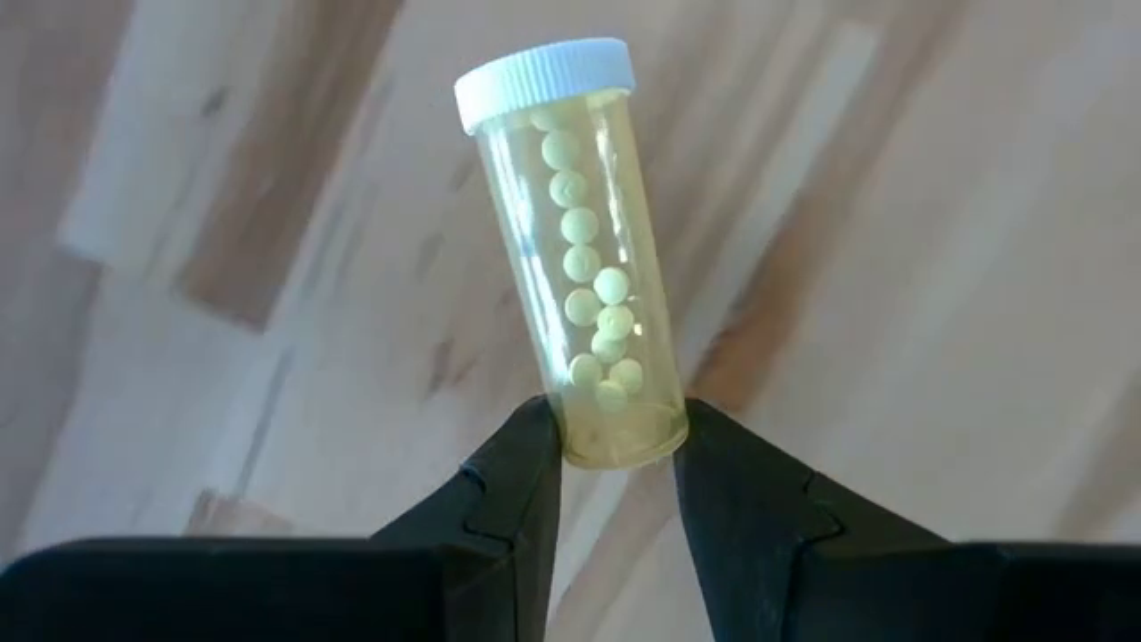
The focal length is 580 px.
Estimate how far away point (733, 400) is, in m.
0.140
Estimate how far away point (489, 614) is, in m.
0.045
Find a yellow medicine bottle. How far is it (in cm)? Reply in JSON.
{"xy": [544, 115], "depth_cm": 8.5}
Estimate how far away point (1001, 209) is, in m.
0.131
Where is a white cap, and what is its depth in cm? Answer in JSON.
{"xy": [553, 72], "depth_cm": 8.2}
